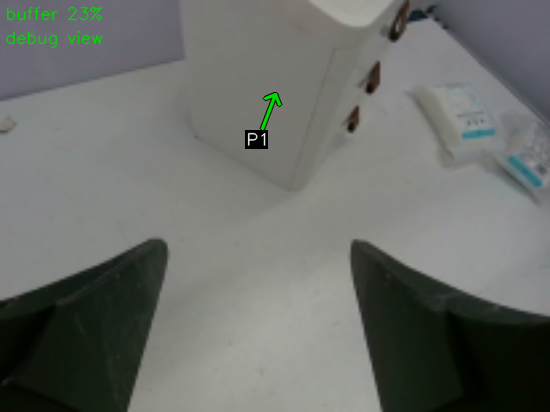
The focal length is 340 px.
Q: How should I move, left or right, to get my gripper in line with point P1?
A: right
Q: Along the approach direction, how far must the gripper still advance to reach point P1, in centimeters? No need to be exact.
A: approximately 23 centimeters
